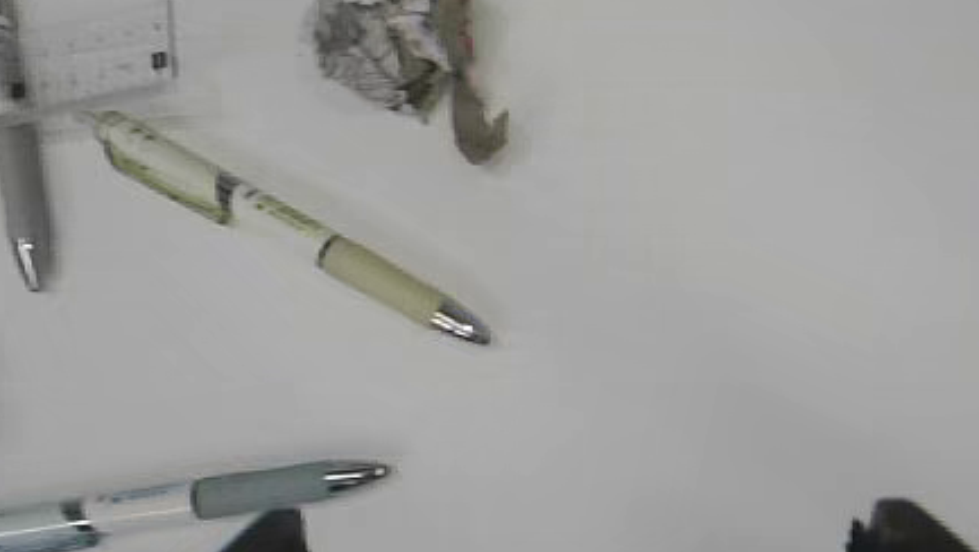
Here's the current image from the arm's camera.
- Someone facing the camera is told to glance toward the cream pen near (292, 225). With 12 o'clock straight ahead, should they glance nearer 9 o'clock or 3 o'clock?
- 3 o'clock
- Suppose the image is a map with north at the bottom. Is the blue pen near (143, 503) north of the silver pen near (7, 75)?
- yes
- Would a small move of the gripper to the camera's right take it farther from the blue pen near (143, 503)?
- yes
- Which side of the cream pen near (292, 225) is the inner side, facing the silver pen near (7, 75), in the image, right or left?
- left
- If a loop walks image rows from top to bottom, which of the cream pen near (292, 225) or the silver pen near (7, 75) does it hit first?
- the silver pen
- To move the silver pen near (7, 75) away from the middle of the image, do I slide it left or right?
- left
